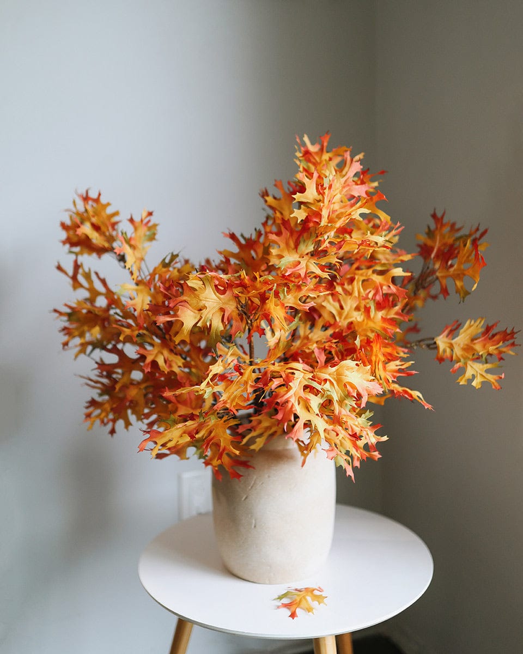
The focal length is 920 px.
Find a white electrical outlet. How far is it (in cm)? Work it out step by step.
Pixel: (194, 493)
Edges: (189, 517), (198, 470)
Span in pixels = √((198 − 189)² + (517 − 470)²) = 48 px
Actual span ≈ 8.1 cm
Distance from the camera = focal length × actual span / span in pixels = 920 × 8.1 / 48 = 155.2 cm
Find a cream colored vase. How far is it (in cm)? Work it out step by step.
Pixel: (277, 515)
Edges: (248, 579), (320, 450)
Span in pixels = √((320 − 248)² + (579 − 450)²) = 148 px
Actual span ≈ 19.0 cm
Distance from the camera = focal length × actual span / span in pixels = 920 × 19.0 / 148 = 118.1 cm
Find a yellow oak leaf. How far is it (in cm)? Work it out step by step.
Pixel: (300, 599)
Edges: (277, 607), (326, 595)
Span in pixels = √((326 − 277)² + (607 − 595)²) = 50 px
Actual span ≈ 6.4 cm
Distance from the camera = focal length × actual span / span in pixels = 920 × 6.4 / 50 = 117.8 cm
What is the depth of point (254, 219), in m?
1.583
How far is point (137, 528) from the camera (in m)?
1.543
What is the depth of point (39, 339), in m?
1.456
